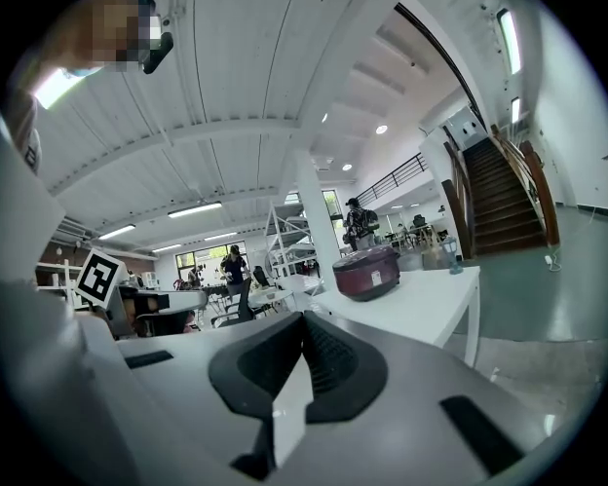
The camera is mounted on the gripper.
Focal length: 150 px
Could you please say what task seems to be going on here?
Possibly holding a white object with a gripper
How much farther from the camera is the surface at x=231, y=177 than the surface at x=247, y=313 in m? Answer in JSON.
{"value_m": 1.01}
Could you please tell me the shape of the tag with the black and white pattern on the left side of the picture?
The tag is square.
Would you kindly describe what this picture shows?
A wide-angle view from a gripper shows a large, bright indoor space with a dark red appliance on a white table, a few people in the background and a staircase on the right.
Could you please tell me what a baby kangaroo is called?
A baby kangaroo is called a joey.
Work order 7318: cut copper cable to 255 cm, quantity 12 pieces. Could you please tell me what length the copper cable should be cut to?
The copper cable should be cut to 255 cm.
